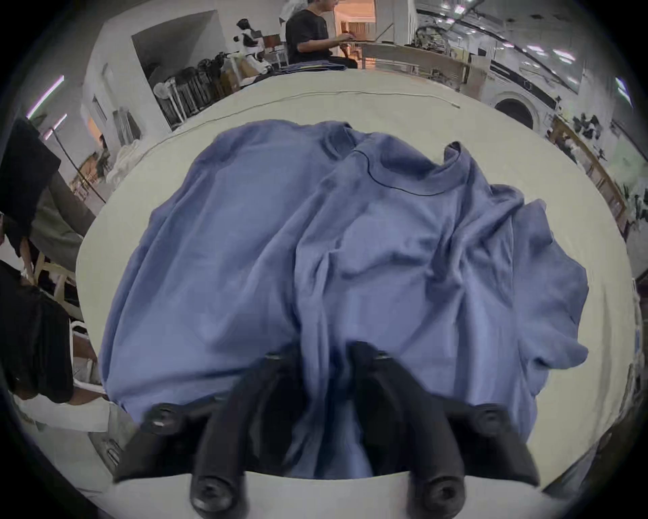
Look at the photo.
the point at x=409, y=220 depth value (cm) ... 12.5
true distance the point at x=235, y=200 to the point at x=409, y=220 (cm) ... 13.6
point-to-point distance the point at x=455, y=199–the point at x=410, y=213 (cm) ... 4.8
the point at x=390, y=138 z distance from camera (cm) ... 14.3
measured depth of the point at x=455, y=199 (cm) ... 12.9
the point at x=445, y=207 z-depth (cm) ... 12.7
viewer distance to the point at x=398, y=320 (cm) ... 10.5
